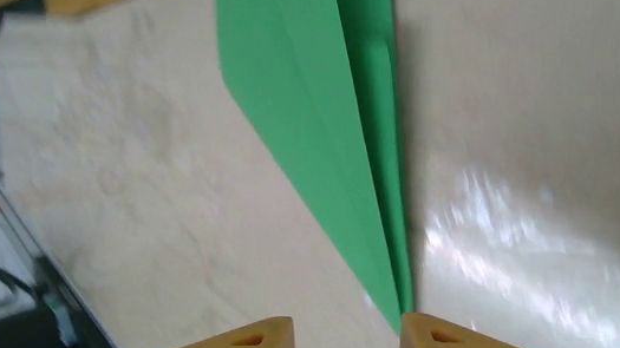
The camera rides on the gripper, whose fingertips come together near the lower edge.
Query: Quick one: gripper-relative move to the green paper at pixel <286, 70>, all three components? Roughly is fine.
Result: Left 25mm, then up 26mm, then forward 108mm.
